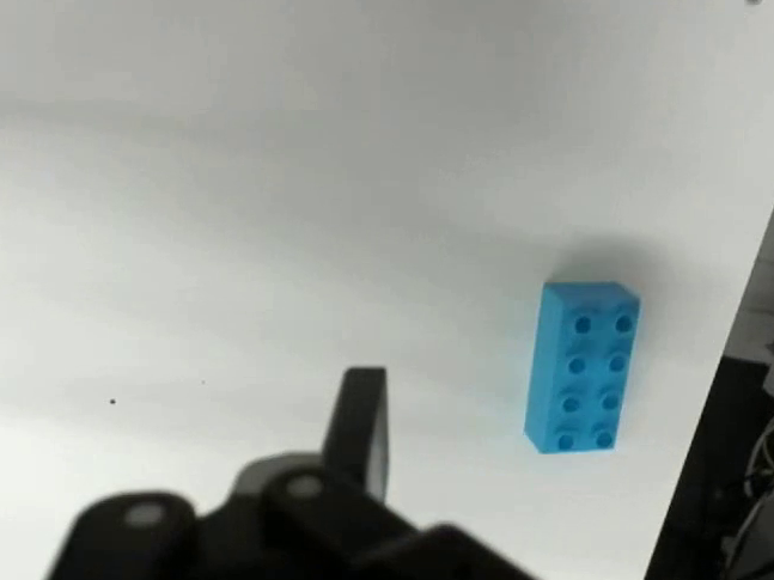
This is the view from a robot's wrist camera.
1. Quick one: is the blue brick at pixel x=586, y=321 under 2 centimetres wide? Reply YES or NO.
NO
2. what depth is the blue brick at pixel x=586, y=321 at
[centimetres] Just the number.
31.2
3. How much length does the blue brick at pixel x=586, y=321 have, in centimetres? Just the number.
6.4
